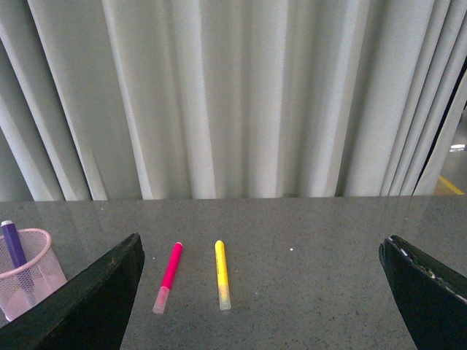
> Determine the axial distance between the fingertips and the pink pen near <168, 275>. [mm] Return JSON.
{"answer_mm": 237}
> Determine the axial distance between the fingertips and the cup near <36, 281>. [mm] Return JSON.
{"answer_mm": 173}
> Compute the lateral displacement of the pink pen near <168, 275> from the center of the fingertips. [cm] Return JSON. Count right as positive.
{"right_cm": -10.9}
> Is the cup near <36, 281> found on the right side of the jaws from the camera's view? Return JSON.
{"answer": false}
